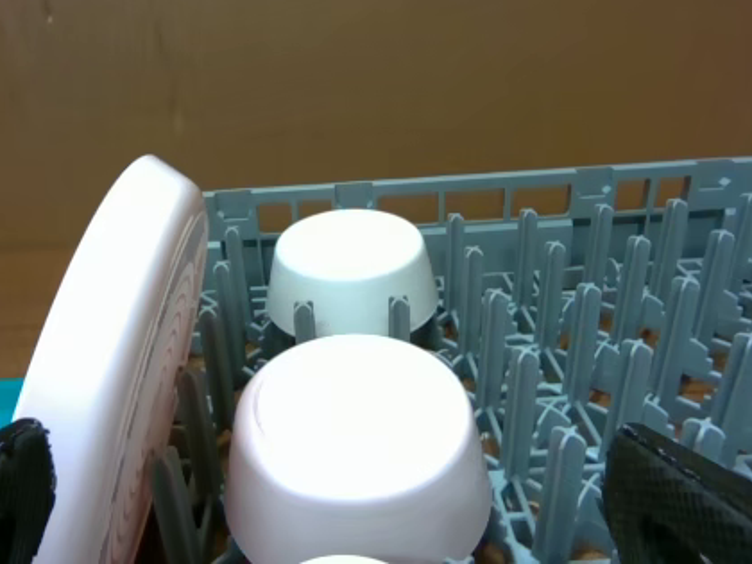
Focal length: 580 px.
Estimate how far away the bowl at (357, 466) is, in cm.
22.8
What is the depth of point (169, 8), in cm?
53.3
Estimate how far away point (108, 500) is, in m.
0.139
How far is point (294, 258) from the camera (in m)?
0.367
